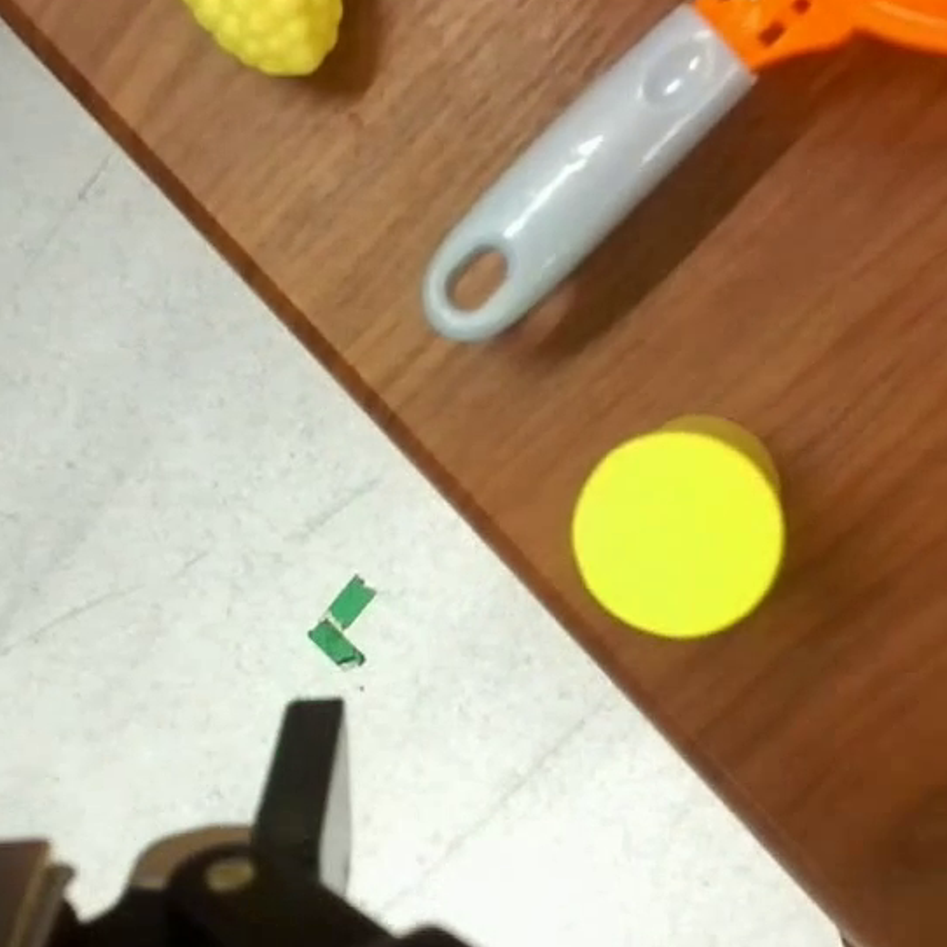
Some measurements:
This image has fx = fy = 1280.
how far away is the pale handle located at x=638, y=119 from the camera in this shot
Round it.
20cm.
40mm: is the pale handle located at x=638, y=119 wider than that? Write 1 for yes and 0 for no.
0
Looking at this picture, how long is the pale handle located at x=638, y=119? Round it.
6cm.
